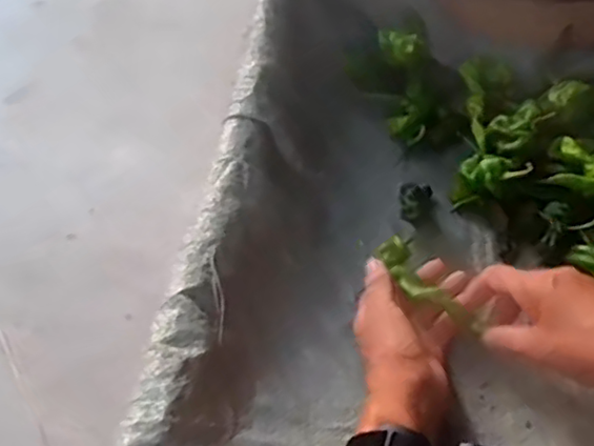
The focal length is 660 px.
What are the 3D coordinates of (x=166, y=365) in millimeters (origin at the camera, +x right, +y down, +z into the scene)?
(-88, 97, 444)

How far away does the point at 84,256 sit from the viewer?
1.13m

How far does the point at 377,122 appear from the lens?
0.67 metres

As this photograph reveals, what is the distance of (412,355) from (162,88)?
1.11 m

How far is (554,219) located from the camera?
581 millimetres

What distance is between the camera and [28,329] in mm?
1035

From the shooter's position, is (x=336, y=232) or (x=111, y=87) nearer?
(x=336, y=232)

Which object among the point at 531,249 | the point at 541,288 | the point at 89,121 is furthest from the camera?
the point at 89,121

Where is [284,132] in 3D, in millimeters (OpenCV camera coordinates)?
(-11, -82, 593)

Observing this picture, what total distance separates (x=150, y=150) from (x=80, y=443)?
0.58 meters

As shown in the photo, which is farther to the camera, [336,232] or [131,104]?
[131,104]

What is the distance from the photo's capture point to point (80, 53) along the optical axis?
159.0 cm

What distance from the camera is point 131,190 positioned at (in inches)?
47.96

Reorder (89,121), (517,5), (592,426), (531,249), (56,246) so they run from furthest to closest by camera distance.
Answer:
1. (89,121)
2. (56,246)
3. (517,5)
4. (531,249)
5. (592,426)

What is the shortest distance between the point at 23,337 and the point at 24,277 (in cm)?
14.2

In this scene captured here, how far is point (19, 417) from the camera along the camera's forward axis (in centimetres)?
95.1

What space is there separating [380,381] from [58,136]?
44.21 inches

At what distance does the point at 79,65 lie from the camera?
1.55 metres

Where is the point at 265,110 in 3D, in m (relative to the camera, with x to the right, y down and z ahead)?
(-0.028, -0.098, 0.574)

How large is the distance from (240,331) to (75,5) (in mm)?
1484

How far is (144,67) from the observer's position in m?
1.53

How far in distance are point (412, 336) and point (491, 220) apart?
0.18 metres
